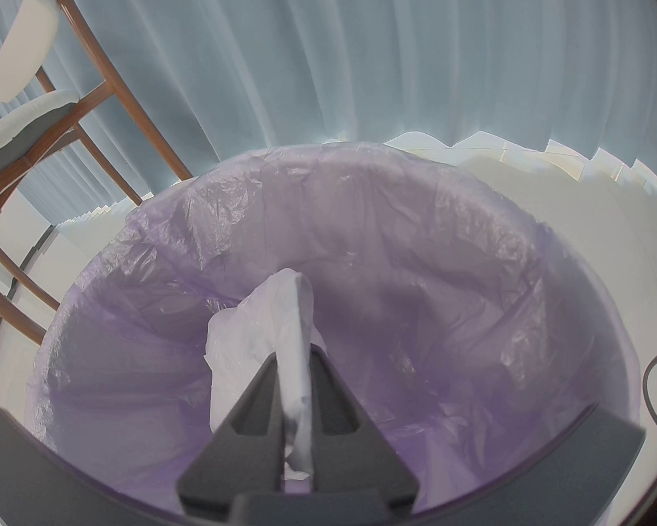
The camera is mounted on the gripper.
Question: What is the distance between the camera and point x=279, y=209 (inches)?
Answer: 4.3 in from the camera.

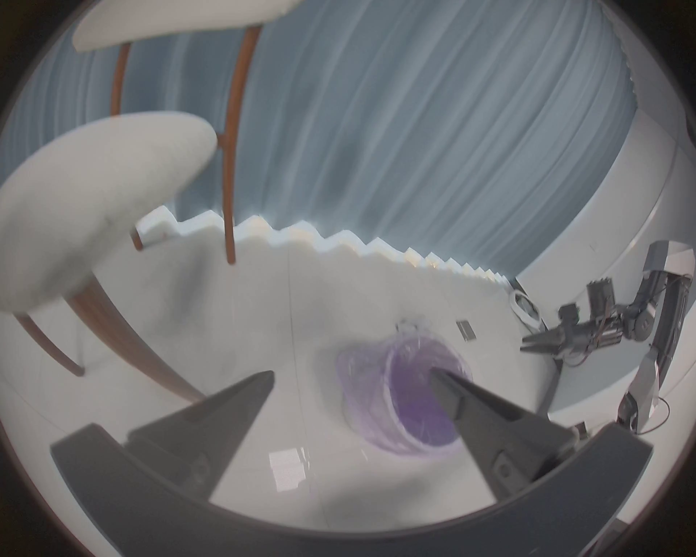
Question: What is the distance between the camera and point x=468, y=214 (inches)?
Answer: 34.0 in from the camera.

